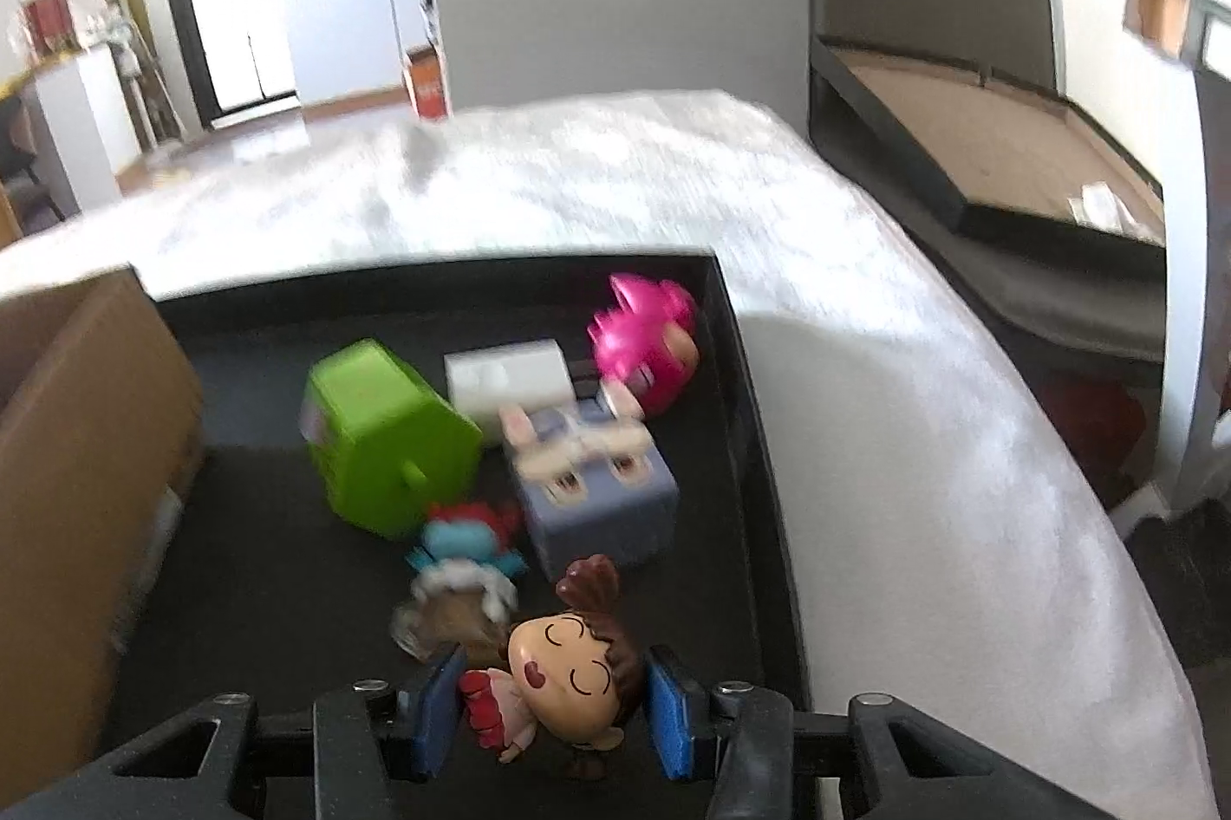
Suppose the left side of the image were blacked out. Would the part of the cardboard box located at [15, 465] be hidden?
Yes

The cardboard box located at [15, 465] should sit in the middle of the final image. Adding canvas is not allowed, only trimming: which side, left or right?
Right

